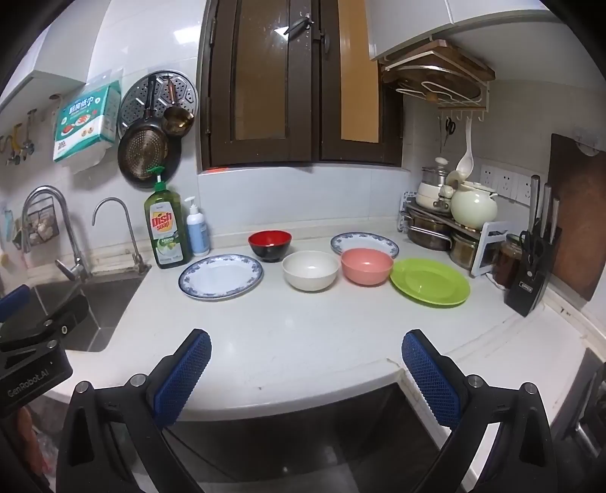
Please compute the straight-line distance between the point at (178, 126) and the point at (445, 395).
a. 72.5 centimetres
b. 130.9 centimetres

a

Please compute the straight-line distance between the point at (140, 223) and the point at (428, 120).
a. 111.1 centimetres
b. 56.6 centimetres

a

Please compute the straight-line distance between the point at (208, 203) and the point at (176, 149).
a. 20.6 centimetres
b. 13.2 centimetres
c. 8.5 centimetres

a

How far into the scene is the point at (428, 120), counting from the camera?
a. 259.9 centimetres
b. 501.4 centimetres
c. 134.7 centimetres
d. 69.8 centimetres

d

